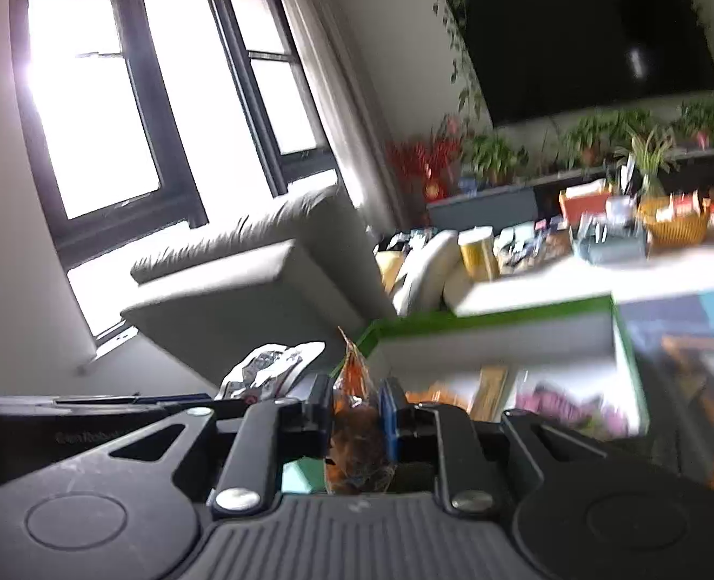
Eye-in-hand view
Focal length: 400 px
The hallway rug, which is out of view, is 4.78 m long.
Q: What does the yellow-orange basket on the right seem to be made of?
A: It seems to be made of a woven material such as wicker.
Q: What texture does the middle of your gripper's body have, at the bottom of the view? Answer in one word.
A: Ridged
Q: closer one? the spot at pixel (579, 398) / the spot at (272, 365)
A: The closer one is the spot at (272, 365).
Q: How far from the camera would you say the spot at pixel (189, 180) is? Measure in centimetres.
A: I'd estimate 149.5 cm.
Q: What is the distance between the camera and the green box at (494, 319)? Measure in centimetres.
A: 41.0 cm or so.
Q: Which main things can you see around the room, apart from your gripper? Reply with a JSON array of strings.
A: ["windows", "curtain", "grey sofa", "large dark screen", "potted plants", "green-edged box", "basket", "packet"]
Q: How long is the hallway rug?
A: The hallway rug is 4.78 m long.
